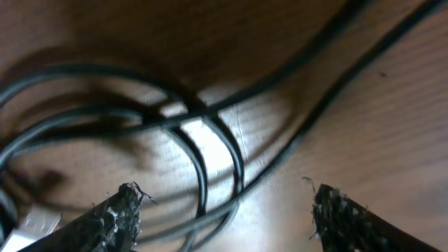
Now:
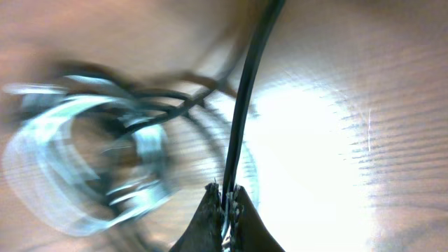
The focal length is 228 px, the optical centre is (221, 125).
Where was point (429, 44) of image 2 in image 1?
[279, 43]
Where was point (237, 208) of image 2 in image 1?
on the gripper
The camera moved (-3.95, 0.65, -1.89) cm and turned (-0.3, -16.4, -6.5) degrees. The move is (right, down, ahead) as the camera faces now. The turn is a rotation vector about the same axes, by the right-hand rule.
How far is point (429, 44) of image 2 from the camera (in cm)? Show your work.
Same point in image 1: (279, 43)
Lens distortion: small
With the camera's turn undone = (279, 43) rotated by (0.3, 16.4, 6.5) degrees = (367, 43)
Shift in x = 367 - 429 = -62 px
Pixels from centre = 367 - 221 = 146 px
Depth = (focal length * move right - pixels from centre * move ahead) / shift = (228 * (-3.95) - 146 * (-1.89)) / (-62) = (-900.6 - (-275.94)) / (-62) = -624.66 / (-62) = 10.1 cm
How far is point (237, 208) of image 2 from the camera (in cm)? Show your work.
Same point in image 1: it moves with the camera, so can't triangulate
Depth: about 8.2 cm
